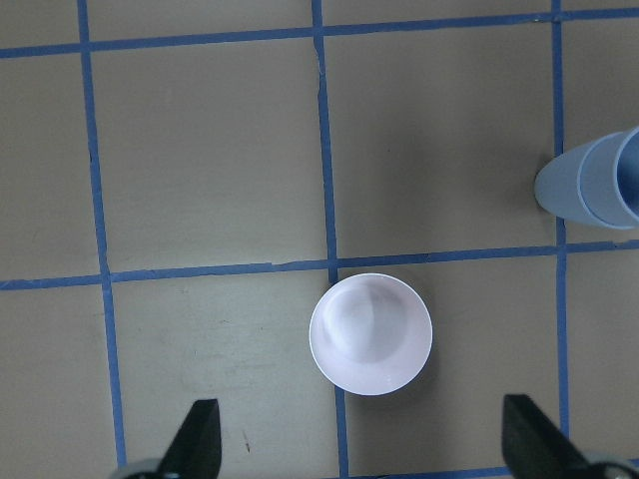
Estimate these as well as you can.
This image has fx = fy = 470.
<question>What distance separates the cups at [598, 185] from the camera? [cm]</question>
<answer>Roughly 35 centimeters.</answer>
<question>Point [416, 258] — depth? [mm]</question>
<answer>Estimated at 483 millimeters.</answer>
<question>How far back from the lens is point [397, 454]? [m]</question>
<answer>I'd say 0.50 meters.</answer>
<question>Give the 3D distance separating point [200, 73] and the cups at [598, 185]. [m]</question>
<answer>About 0.37 meters, straight-line.</answer>
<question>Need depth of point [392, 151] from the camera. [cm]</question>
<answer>Depth: 47 centimeters.</answer>
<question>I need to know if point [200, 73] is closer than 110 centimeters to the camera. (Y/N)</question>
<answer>Y</answer>
